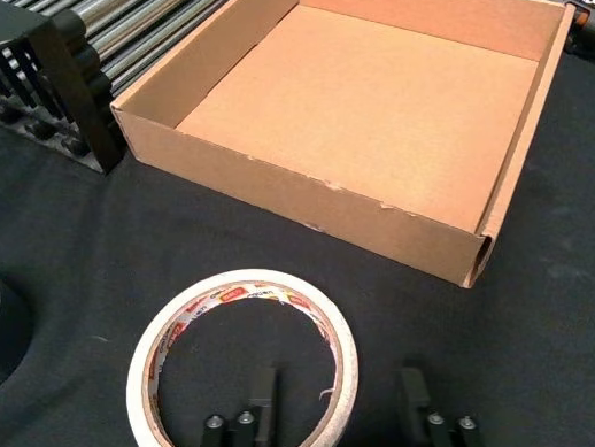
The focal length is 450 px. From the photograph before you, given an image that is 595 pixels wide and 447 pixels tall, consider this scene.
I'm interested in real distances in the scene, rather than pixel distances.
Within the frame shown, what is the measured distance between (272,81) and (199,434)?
0.736 feet

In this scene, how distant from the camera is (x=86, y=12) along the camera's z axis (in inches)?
13.24

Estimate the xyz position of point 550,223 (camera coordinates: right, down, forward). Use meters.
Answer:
(0.128, 0.000, 0.222)

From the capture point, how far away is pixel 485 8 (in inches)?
11.82

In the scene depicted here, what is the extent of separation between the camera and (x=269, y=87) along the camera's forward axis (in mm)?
304

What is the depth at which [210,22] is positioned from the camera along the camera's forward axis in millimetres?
287

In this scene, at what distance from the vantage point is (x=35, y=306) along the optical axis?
21.6 centimetres

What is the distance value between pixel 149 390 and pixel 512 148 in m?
0.197

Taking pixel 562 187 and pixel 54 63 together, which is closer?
pixel 54 63

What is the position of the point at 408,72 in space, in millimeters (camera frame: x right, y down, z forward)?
(75, -101, 305)

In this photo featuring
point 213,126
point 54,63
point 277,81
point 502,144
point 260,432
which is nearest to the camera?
point 260,432

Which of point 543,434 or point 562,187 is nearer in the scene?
point 543,434

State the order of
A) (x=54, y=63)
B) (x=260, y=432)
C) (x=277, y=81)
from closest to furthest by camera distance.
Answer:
1. (x=260, y=432)
2. (x=54, y=63)
3. (x=277, y=81)

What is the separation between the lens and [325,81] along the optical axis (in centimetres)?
30.5

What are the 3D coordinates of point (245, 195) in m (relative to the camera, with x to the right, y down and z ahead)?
(-0.027, -0.014, 0.241)

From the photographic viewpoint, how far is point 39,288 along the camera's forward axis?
0.222 m

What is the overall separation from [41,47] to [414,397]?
8.37 inches

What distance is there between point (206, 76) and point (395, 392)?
224 millimetres

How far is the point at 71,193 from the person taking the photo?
0.260 metres

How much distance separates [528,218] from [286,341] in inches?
5.41

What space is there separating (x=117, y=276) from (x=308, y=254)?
9.3cm

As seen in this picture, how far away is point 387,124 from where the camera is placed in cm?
27.4

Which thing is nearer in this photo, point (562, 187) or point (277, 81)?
point (562, 187)
